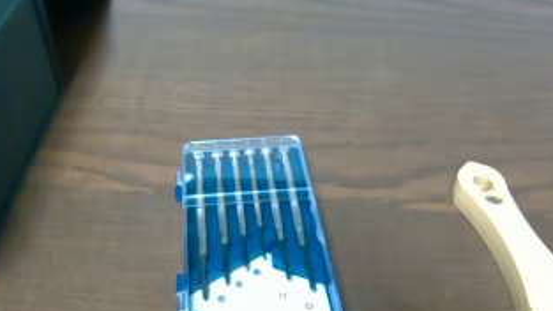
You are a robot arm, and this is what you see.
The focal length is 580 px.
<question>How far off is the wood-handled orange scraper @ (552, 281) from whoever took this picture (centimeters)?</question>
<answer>26.6 centimeters</answer>
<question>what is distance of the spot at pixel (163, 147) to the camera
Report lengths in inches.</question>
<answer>13.9 inches</answer>
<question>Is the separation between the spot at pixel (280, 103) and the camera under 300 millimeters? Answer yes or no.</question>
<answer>no</answer>
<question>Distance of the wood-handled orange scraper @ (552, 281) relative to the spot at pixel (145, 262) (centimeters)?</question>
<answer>19.2 centimeters</answer>
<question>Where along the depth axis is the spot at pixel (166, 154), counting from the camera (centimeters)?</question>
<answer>34.8 centimeters</answer>
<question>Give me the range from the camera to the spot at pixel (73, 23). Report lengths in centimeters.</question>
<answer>46.9 centimeters</answer>
